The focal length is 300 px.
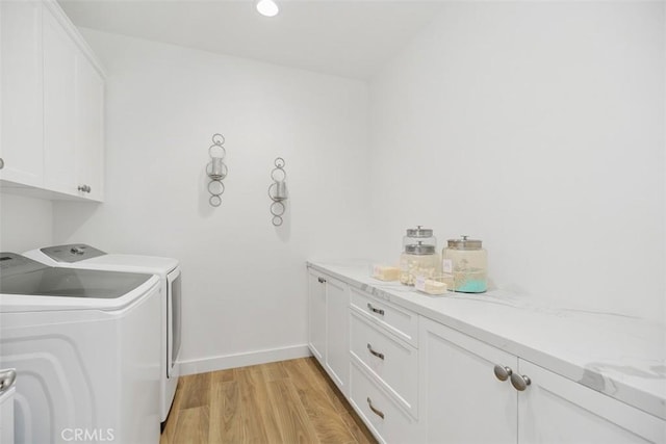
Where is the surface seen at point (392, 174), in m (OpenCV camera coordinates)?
(0.50, -0.40, 2.47)

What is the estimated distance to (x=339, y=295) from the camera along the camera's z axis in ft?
6.33

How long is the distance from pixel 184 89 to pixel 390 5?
5.30 ft

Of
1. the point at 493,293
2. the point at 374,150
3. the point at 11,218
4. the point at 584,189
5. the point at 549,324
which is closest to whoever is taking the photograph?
the point at 549,324

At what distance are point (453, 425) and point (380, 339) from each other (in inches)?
19.4

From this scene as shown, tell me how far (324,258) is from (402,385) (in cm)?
150

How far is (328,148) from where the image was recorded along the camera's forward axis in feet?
8.99

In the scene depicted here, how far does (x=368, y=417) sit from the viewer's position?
1.56 metres

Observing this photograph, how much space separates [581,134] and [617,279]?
0.56 metres

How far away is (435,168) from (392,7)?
1062mm

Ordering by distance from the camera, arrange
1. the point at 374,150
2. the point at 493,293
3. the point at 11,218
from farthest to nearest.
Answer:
the point at 374,150 > the point at 11,218 > the point at 493,293

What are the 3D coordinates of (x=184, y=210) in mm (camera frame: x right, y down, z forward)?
(-1149, -89, 2299)

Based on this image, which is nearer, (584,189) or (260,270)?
(584,189)

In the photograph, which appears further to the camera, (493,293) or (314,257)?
(314,257)

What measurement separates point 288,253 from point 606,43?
2239 millimetres

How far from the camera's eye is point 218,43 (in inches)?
89.0

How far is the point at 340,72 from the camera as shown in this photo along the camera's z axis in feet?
8.84

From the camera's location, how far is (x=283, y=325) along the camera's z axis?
2.55 meters

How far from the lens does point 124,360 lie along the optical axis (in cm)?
101

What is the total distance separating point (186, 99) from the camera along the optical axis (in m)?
2.31

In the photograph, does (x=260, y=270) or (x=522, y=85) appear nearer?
(x=522, y=85)

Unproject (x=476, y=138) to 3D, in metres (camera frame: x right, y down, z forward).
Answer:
(0.81, -0.47, 1.67)

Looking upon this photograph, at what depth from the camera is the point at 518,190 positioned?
143cm
